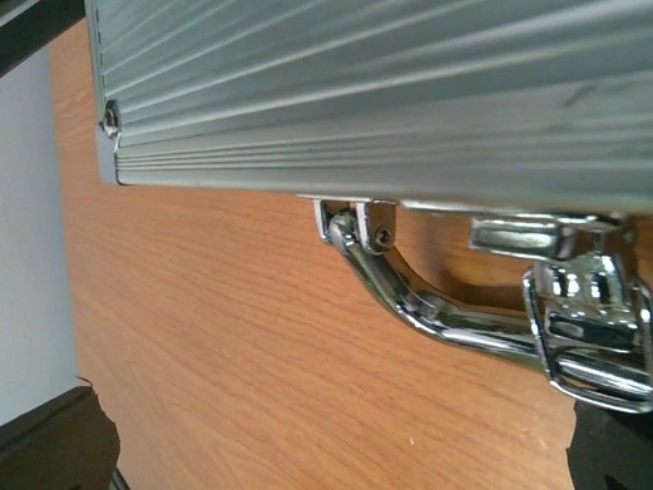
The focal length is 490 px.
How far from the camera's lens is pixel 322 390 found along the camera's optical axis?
0.558 ft

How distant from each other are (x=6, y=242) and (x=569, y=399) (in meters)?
0.568

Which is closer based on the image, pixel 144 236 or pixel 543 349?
pixel 543 349

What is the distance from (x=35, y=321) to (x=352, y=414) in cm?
50.7

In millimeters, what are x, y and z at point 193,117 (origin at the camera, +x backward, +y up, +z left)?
(-85, 22, 23)

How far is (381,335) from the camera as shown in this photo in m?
0.143

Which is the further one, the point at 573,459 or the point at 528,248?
the point at 573,459

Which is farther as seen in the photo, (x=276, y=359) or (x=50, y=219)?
(x=50, y=219)

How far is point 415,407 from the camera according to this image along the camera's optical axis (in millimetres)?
135

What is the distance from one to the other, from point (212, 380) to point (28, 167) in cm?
40.0

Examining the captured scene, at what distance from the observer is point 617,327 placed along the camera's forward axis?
0.078 meters

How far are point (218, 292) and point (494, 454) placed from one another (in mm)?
146

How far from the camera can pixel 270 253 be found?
0.187 meters

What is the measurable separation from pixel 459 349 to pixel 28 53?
15.3cm

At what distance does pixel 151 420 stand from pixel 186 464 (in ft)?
0.198

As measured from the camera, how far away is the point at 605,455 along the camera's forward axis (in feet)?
0.264

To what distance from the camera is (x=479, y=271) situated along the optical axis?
11.3 cm

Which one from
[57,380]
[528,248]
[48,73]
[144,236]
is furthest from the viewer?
[57,380]

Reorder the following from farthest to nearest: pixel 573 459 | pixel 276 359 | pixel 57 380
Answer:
pixel 57 380
pixel 276 359
pixel 573 459

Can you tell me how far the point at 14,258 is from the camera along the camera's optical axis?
52.2 cm

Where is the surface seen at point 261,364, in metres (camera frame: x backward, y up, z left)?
(-0.204, -0.049, 0.027)

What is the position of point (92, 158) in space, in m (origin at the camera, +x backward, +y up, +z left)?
(-0.382, 0.067, 0.182)

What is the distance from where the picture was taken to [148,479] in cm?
36.8
